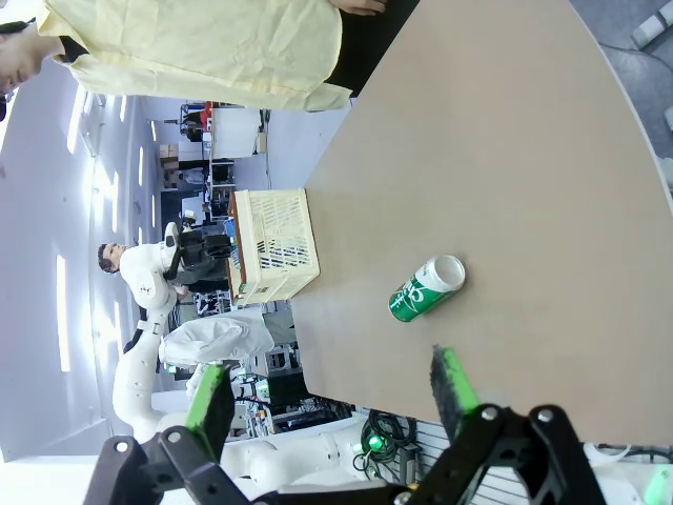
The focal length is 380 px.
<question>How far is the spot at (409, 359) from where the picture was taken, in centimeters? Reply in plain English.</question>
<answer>The spot at (409, 359) sits 61.1 centimeters from the camera.</answer>
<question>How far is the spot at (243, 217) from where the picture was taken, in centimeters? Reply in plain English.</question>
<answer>The spot at (243, 217) sits 95.0 centimeters from the camera.</answer>
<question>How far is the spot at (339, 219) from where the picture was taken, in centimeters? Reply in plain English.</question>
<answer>The spot at (339, 219) sits 84.0 centimeters from the camera.</answer>
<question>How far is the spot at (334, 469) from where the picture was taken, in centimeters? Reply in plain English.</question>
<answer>The spot at (334, 469) sits 98.6 centimeters from the camera.</answer>
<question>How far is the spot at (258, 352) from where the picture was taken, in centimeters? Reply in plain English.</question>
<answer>The spot at (258, 352) sits 222.6 centimeters from the camera.</answer>
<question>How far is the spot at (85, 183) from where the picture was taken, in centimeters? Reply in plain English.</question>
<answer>The spot at (85, 183) sits 386.6 centimeters from the camera.</answer>
